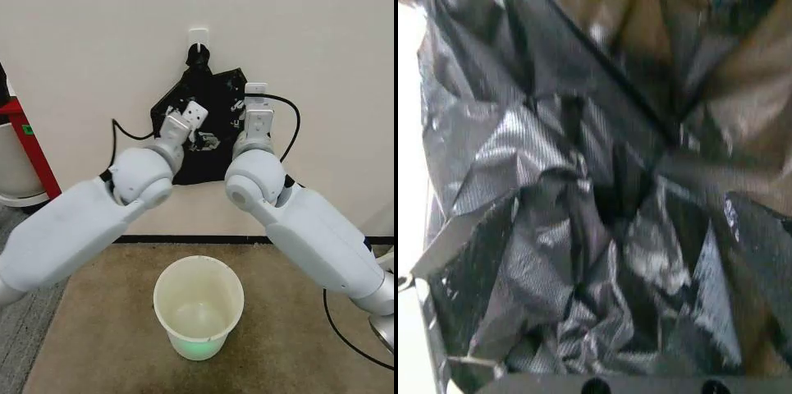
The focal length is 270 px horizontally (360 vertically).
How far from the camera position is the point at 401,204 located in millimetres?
224

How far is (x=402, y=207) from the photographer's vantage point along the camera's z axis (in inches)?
8.85

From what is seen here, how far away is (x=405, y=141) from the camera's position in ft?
0.706

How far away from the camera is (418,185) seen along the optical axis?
226mm

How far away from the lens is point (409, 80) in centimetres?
20.7

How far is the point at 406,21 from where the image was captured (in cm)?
19.9
